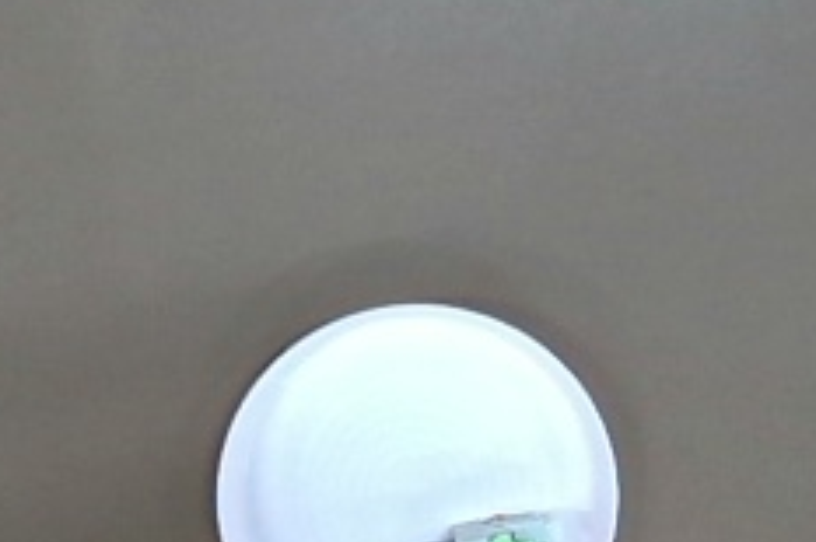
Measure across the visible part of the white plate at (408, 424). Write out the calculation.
True size ≈ 18.5 cm
Edges: (218, 496), (618, 496)
Apparent size = 618 - 218 = 400 px
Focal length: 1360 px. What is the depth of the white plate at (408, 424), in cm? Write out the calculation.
Depth = focal length * true size / apparent size = 1360 * 18.5 / 400 = 62.9 cm
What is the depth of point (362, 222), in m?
0.62
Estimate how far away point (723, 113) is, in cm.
61.1
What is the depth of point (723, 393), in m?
0.63
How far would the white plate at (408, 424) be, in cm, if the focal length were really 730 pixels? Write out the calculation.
Depth = focal length * true size / apparent size = 730 * 18.5 / 400 = 33.8 cm
